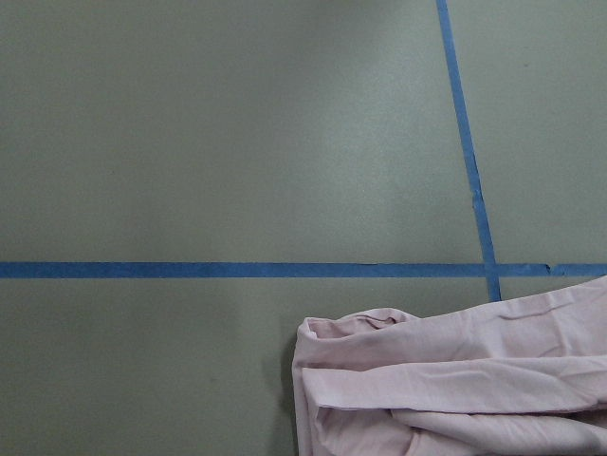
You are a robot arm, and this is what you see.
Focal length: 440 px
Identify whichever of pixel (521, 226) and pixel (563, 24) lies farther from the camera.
pixel (563, 24)
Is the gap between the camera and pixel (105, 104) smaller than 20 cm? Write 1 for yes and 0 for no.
0
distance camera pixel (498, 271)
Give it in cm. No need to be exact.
32 cm
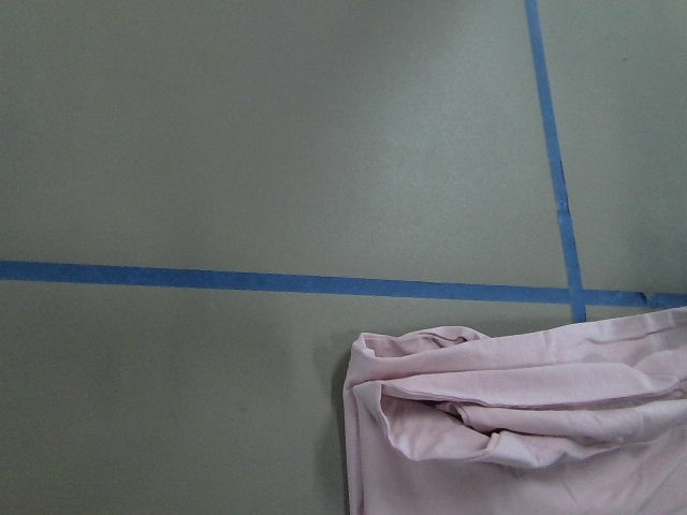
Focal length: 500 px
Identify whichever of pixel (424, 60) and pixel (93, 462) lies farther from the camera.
pixel (424, 60)
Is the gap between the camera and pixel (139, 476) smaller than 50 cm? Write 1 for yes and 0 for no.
1
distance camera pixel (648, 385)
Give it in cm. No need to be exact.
30 cm
